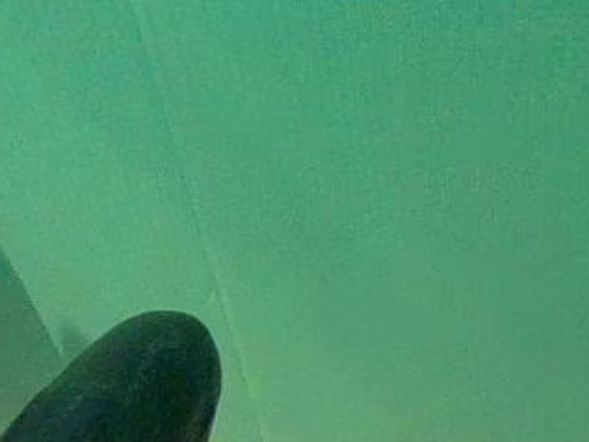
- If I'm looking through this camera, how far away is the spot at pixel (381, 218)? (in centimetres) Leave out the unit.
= 20.2
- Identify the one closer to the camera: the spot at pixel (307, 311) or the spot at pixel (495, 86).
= spot at pixel (495, 86)
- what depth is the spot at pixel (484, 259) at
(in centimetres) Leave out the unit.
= 20.0
